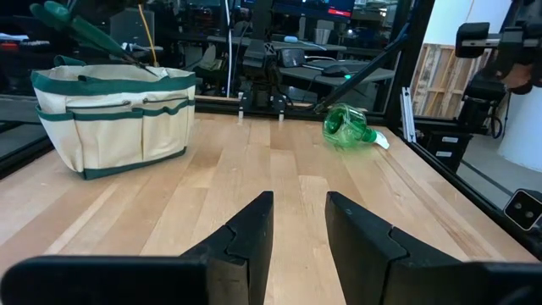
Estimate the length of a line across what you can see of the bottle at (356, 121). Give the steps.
Actual size ≈ 8.2 cm
Edges: (355, 145), (357, 108)
Size in the image = √((357 - 355)² + (145 - 108)²) = 37 px
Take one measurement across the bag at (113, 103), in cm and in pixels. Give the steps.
Actual size ≈ 16.5 cm
Edges: (113, 65), (113, 173)
Size in the image = 173 - 65 = 108 px
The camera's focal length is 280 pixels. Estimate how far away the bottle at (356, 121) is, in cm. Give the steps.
Depth = focal length · actual size / size in the image = 280 · 8.2 / 37 = 62.1 cm
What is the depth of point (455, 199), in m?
0.455
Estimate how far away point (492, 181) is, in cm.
243.0
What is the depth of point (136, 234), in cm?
31.5
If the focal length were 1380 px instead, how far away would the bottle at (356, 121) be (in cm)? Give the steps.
Depth = focal length · actual size / size in the image = 1380 · 8.2 / 37 = 305.8 cm
